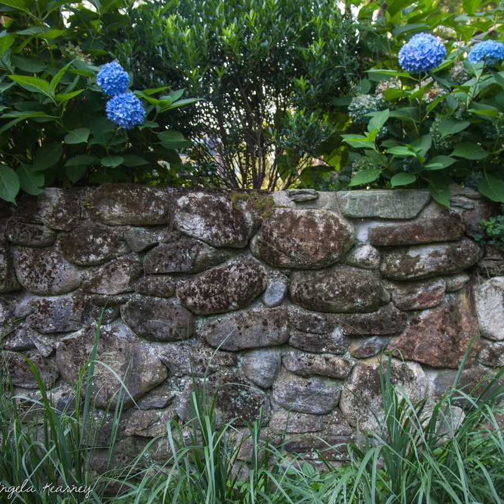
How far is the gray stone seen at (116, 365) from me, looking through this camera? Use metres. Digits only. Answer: 1.82
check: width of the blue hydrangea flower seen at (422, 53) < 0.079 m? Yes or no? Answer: No.
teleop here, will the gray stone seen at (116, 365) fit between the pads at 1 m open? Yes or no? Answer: Yes.
